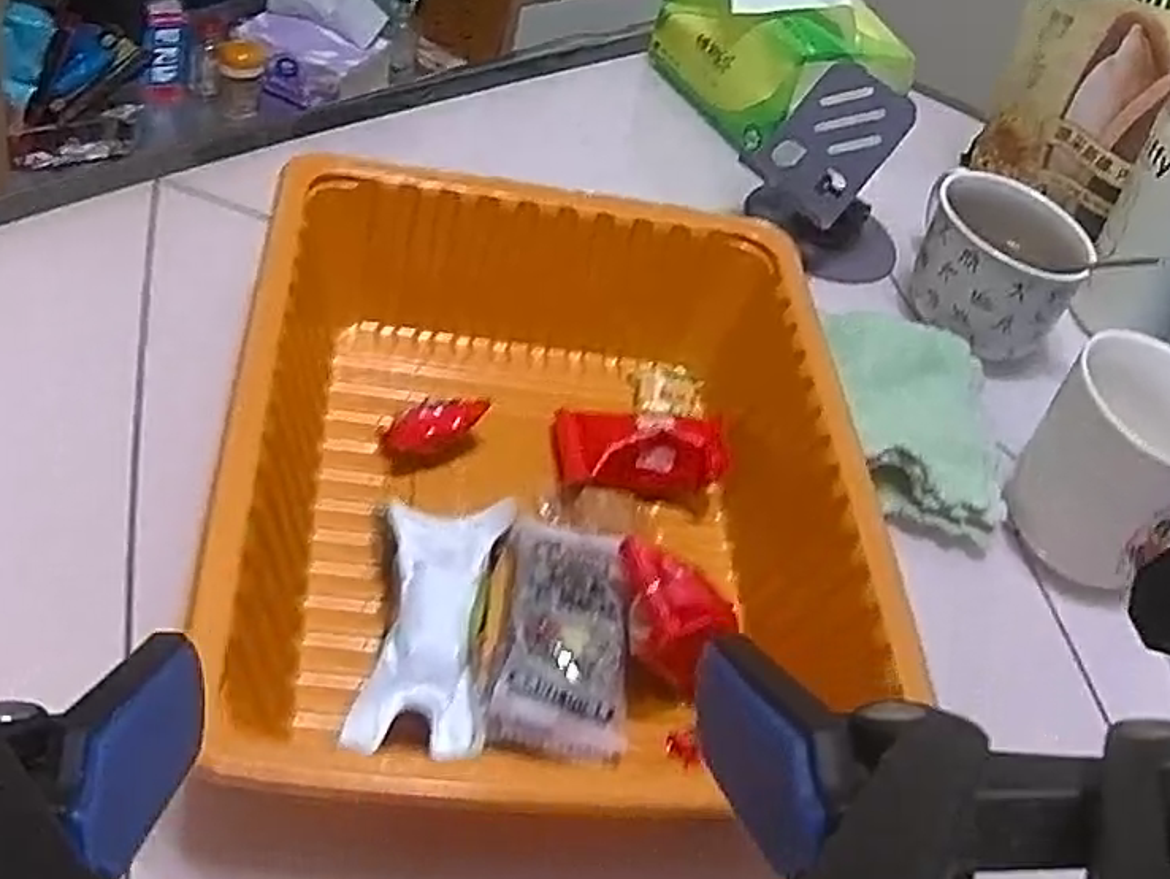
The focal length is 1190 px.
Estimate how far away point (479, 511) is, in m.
0.433
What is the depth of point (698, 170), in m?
0.650
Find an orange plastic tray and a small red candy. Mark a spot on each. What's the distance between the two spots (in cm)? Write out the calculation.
Orange plastic tray: at (401, 291), depth ~ 49.3 cm
Small red candy: at (436, 427), depth ~ 43.7 cm
Difference across the image ~ 5.6 cm
Depth difference = 49.3 - 43.7 = 5.6 cm
Distance = sqrt(difference across the image**2 + depth difference**2) = sqrt(5.6**2 + 5.6**2) = 7.9 cm
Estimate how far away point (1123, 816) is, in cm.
7.4
